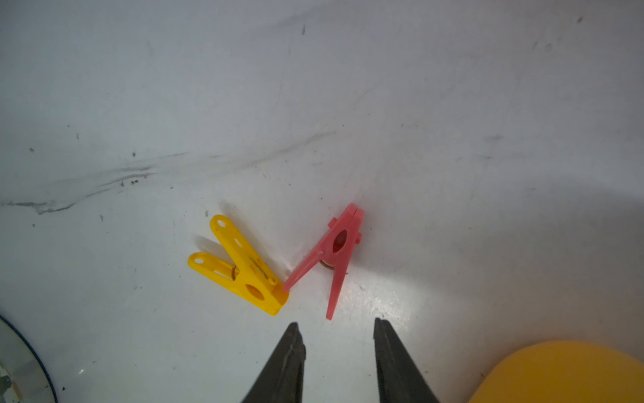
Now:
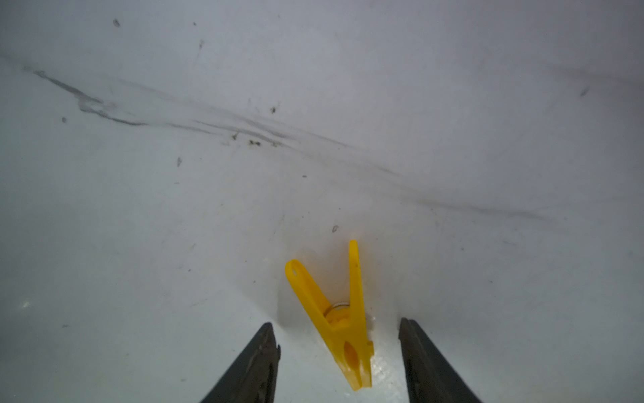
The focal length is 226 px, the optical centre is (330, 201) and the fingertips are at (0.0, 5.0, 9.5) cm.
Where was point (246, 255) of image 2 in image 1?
[166, 260]
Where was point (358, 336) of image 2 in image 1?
[249, 276]
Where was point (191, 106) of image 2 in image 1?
[91, 178]
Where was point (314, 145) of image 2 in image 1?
[166, 163]
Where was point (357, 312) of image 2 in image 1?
[237, 263]
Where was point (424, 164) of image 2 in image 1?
[234, 138]
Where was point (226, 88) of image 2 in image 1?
[102, 156]
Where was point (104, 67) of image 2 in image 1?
[37, 180]
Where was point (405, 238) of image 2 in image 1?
[251, 196]
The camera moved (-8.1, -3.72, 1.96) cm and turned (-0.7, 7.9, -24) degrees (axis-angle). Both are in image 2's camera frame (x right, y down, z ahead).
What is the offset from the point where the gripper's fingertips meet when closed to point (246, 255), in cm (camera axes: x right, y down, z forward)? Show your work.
In image 1: (166, 260)
Lens distortion: small
Without the rotation = (166, 260) rotated by (0.7, -7.9, 24) degrees = (103, 177)
Shift in x = 103 - 246 = -143 px
Pixels from centre = 103 - 330 = -227 px
Depth = (focal length · move right - pixels from centre · move ahead) / shift = (226 · (-8.1) - (-227) · 1.96) / (-143) = (-1830.6 - (-444.92)) / (-143) = -1385.68 / (-143) = 9.7 cm
Right of the camera = (x - centre x) · depth / focal length = (246 - 330) · 9.7 / 226 = -3.6 cm
Down from the camera = (y - centre y) · depth / focal length = (255 - 201) · 9.7 / 226 = 2.3 cm
Offset = (right, down, depth) - fingertips = (-3.6, 2.3, 9.7) - (0.0, 5.0, 9.5) = (-3.6, -2.7, 0.2) cm
Between the fingers? no
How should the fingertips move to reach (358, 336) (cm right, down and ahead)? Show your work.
In image 1: (249, 276)
Lens distortion: small
Without the rotation = (249, 276) rotated by (0.7, -7.9, 24) degrees = (188, 229)
Shift in x = 188 - 358 = -170 px
Pixels from centre = 188 - 330 = -142 px
Depth = (focal length · move right - pixels from centre · move ahead) / shift = (226 · (-8.1) - (-142) · 1.96) / (-170) = (-1830.6 - (-278.32)) / (-170) = -1552.28 / (-170) = 9.1 cm
Right of the camera ≈ 1.1 cm
Down from the camera ≈ 5.1 cm
Offset = (right, down, depth) - fingertips = (1.1, 5.1, 9.1) - (0.0, 5.0, 9.5) = (1.1, 0.1, -0.4) cm
Between the fingers? yes
